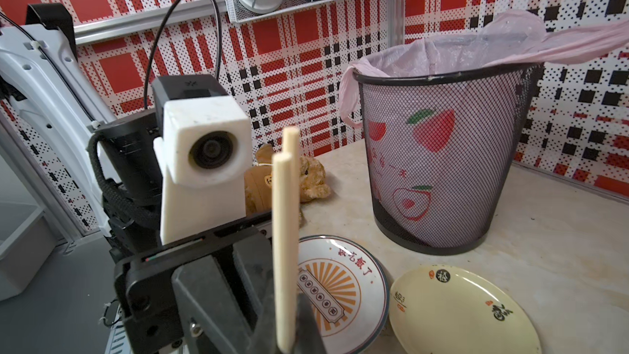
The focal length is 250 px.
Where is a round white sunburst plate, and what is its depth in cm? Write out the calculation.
Location: (341, 276)
Edge pixels: (322, 235), (368, 344)
Size in the image = √((368 - 322)² + (344 - 235)²) = 118 px
Physical size ≈ 18.2 cm
Distance = focal length · physical size / size in the image = 250 · 18.2 / 118 = 38.6 cm
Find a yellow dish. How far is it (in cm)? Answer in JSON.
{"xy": [464, 329], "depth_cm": 30.7}
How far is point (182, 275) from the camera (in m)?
0.117
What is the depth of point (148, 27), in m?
0.537
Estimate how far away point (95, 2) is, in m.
0.510
